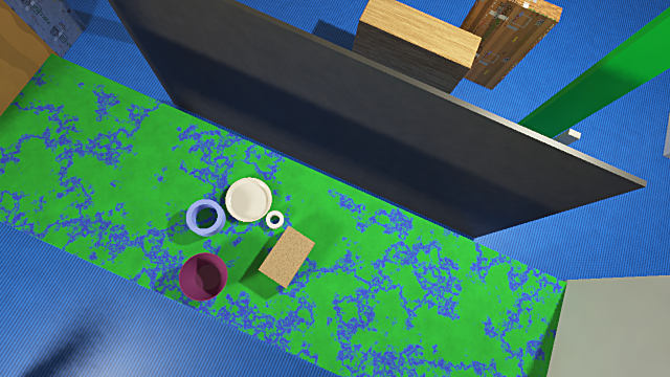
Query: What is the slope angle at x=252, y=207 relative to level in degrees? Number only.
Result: 0
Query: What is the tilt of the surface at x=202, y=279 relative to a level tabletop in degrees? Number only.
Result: 0
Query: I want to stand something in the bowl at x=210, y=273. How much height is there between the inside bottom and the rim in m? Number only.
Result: 0.056
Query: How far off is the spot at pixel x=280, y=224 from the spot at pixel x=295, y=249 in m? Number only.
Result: 0.100
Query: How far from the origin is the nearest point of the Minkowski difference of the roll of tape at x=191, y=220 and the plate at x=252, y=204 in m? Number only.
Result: 0.014
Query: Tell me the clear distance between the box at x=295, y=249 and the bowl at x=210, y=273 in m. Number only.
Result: 0.085
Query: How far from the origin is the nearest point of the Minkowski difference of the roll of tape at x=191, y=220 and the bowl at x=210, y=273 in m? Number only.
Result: 0.057
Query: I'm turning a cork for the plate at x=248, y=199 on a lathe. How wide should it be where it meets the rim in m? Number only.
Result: 0.138
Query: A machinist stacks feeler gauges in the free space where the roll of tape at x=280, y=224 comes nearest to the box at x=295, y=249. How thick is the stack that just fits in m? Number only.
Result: 0.023
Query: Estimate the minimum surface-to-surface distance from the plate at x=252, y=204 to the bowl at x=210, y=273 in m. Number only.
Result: 0.129
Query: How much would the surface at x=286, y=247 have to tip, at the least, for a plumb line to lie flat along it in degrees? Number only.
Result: 90
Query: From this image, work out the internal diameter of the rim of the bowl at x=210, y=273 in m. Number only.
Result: 0.129
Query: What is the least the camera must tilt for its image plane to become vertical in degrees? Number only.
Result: 73
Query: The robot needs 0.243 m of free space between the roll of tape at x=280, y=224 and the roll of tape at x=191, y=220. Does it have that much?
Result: no
